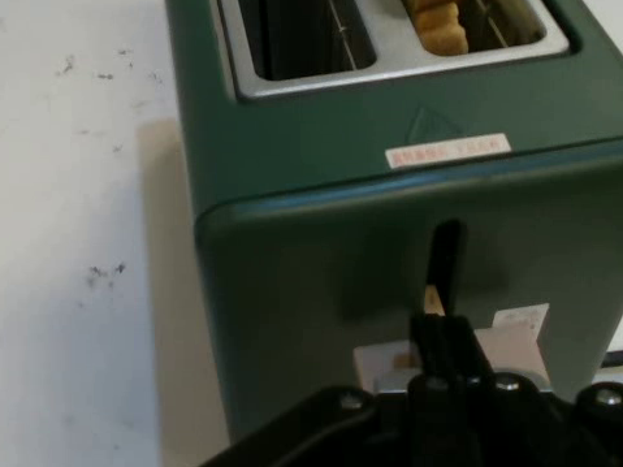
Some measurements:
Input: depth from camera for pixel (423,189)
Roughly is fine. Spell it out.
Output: nineteen centimetres
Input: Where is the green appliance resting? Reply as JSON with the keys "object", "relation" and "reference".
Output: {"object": "green toaster", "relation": "on", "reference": "white surface"}
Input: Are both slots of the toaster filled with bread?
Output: No, only one of the slots has bread visible in it.
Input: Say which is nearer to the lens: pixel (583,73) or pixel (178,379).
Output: pixel (583,73)
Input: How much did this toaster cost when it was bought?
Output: The photo doesn't show what the toaster cost, so I can't tell.
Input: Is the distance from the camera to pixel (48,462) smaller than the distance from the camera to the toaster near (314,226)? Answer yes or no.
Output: no
